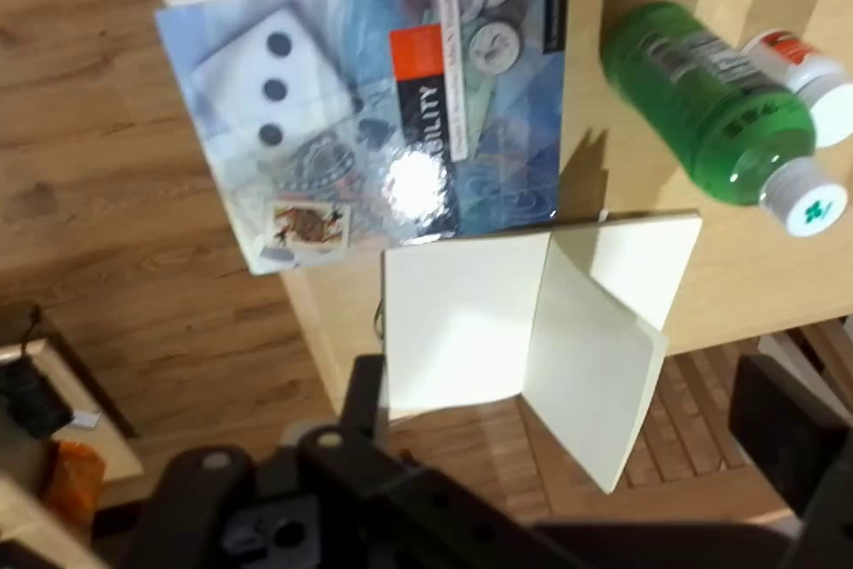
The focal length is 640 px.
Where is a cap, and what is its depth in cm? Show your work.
Position in the image: (802, 193)
Opposite edges: (775, 171), (831, 224)
Span in the image = √((831 - 775)² + (224 - 171)²) = 77 px
Real span ≈ 3.7 cm
Depth = focal length × real span / span in the image = 640 × 3.7 / 77 = 30.8 cm
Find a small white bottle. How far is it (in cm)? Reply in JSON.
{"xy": [794, 64], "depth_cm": 42.6}
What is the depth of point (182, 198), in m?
1.305
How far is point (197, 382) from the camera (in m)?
1.673
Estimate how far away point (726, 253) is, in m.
0.610
